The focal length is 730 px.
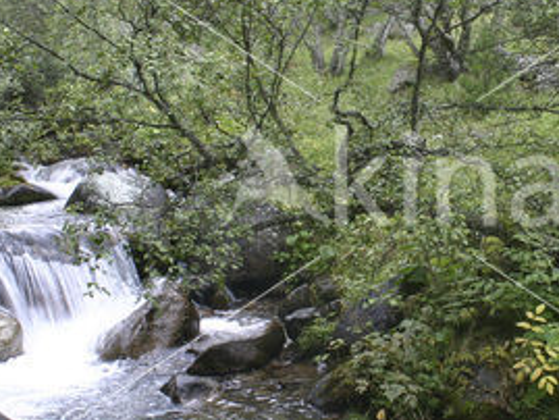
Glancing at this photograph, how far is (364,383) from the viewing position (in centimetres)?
758

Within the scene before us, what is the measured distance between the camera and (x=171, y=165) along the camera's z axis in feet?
27.6

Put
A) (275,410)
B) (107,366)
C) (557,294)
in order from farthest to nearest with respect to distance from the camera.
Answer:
1. (107,366)
2. (275,410)
3. (557,294)

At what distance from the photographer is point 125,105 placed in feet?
25.5

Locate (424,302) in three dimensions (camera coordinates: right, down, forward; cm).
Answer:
(172, 109, 846)

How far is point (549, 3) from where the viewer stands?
827 centimetres

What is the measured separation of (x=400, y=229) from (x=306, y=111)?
2.67 m

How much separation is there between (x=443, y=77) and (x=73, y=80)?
497 inches

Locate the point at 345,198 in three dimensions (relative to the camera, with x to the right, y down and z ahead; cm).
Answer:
(75, -13, 807)

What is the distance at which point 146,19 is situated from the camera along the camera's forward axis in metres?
7.66

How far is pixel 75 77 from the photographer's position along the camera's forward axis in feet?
26.3

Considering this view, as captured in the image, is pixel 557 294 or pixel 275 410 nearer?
pixel 557 294

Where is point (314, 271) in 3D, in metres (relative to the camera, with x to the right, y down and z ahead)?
(0.58, 0.95, 11.44)

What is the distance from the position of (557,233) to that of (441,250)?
209 centimetres

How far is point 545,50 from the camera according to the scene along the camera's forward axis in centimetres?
874

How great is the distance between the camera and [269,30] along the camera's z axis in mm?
8496

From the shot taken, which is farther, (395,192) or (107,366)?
(107,366)

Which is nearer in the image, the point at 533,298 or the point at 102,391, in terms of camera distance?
the point at 533,298

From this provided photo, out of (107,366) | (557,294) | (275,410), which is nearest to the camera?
(557,294)

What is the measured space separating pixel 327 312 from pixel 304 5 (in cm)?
444

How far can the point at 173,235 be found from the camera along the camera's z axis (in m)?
8.18

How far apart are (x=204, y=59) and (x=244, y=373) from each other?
424 centimetres

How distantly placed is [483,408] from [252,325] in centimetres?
410
